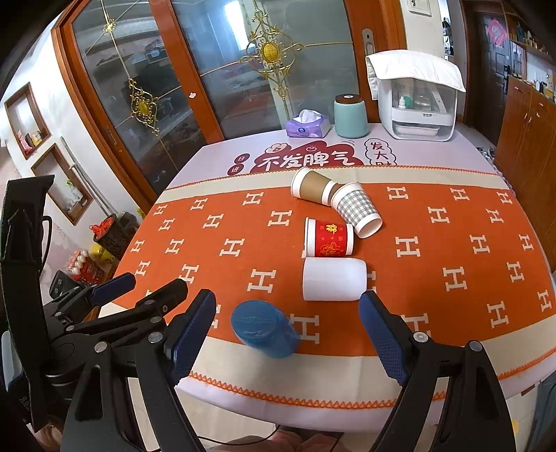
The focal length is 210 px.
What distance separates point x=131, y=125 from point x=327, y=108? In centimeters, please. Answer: 105.5cm.
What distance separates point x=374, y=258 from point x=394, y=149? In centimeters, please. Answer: 40.3cm.
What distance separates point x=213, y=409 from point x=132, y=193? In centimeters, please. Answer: 143.0cm.
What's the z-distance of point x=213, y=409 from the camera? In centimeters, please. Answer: 24.4cm.
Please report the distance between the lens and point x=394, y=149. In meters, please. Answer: 0.551m.
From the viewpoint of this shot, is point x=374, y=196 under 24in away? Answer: Yes.
